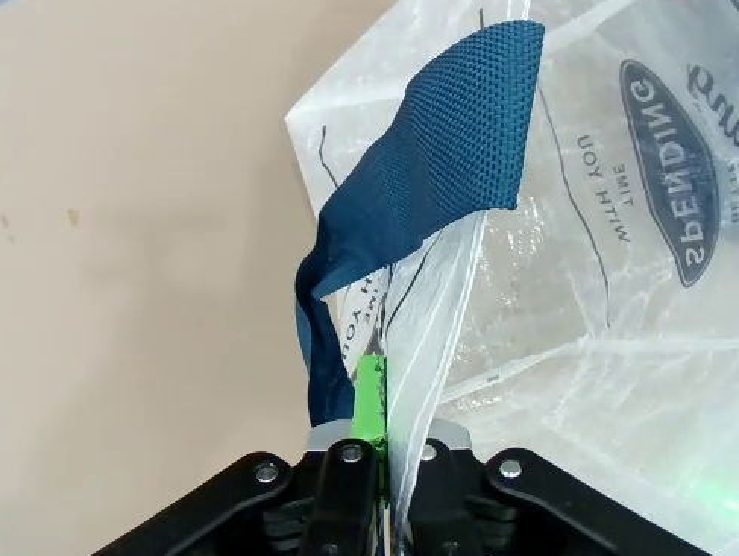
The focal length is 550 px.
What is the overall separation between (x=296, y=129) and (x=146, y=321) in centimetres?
17.9

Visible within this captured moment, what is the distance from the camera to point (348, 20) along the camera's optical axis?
414 mm

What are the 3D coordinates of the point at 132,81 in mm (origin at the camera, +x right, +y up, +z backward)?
(-181, 148, -374)

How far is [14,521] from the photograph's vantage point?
1.123ft

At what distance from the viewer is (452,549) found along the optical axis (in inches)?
3.26

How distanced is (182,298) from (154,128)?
0.419 ft

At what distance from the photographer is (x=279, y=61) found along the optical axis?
400 millimetres

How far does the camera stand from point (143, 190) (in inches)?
14.82

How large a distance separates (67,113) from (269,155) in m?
0.162

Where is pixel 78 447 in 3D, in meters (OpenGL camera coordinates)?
(-0.219, -0.127, -0.361)

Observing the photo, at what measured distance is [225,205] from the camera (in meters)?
0.390

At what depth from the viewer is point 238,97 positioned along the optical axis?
0.393 metres

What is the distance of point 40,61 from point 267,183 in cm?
21.3

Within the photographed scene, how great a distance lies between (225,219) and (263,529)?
0.314 metres

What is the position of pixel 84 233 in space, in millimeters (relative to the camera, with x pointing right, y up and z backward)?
(-209, 32, -366)

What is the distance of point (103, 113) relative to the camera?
1.210 feet

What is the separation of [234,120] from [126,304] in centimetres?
15.7

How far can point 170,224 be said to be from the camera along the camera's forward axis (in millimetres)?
381
